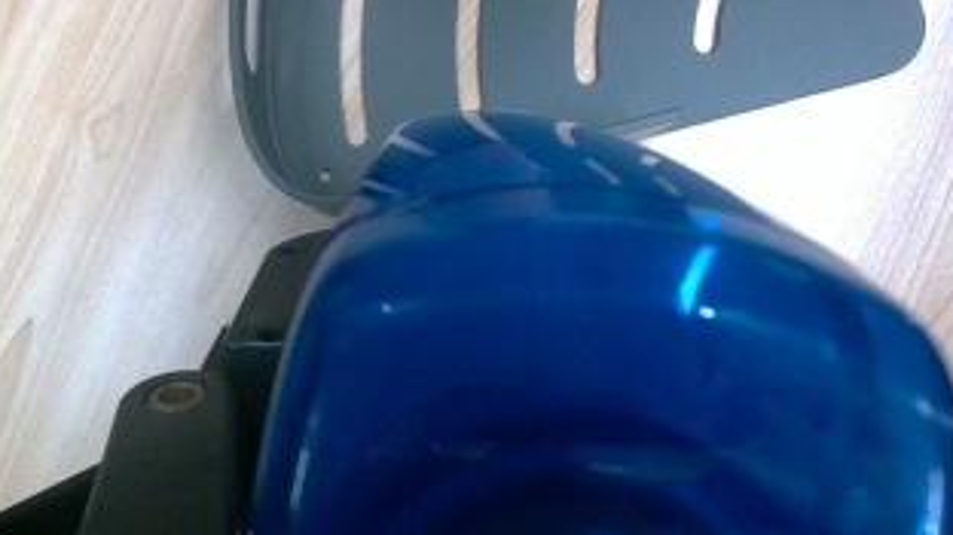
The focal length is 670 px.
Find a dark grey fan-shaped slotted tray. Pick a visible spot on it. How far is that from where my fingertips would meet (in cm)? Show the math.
Where the fingertips would meet: at (447, 310), depth ≈ 11.4 cm
Dark grey fan-shaped slotted tray: at (508, 4), depth ≈ 22.7 cm
Forward = object depth - fingertip depth = 22.7 - 11.4 = 11.3 cm
Right of the fingertips ≈ 3.1 cm
Down from the fingertips ≈ -9.7 cm
Total distance = sqrt(forward^2 + right^2 + down^2) = sqrt(11.3^2 + 3.1^2 + (-9.7)^2) = 15.2 cm
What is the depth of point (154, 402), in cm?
7.3
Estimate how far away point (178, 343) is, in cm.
23.7
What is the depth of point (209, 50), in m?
0.234
